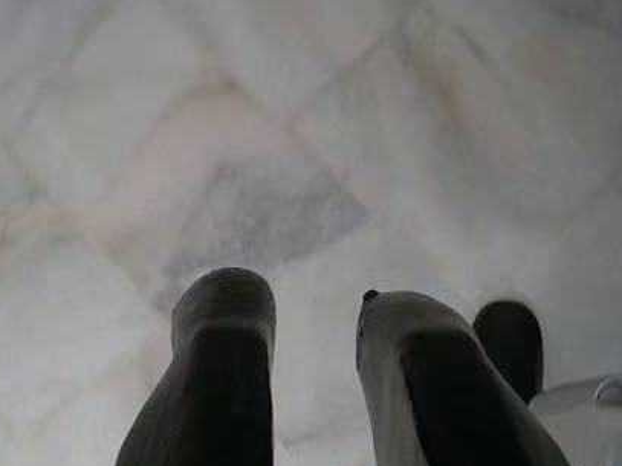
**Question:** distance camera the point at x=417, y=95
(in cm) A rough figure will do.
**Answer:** The depth is 69 centimeters.

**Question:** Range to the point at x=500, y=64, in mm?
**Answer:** 679 millimeters.

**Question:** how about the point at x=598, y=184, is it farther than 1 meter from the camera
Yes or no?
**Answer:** No

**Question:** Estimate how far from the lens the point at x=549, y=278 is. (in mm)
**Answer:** 653 millimeters, roughly.

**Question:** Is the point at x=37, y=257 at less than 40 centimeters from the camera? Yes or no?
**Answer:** No

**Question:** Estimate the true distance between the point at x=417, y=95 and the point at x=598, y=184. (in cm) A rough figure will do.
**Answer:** Approximately 20 centimeters.

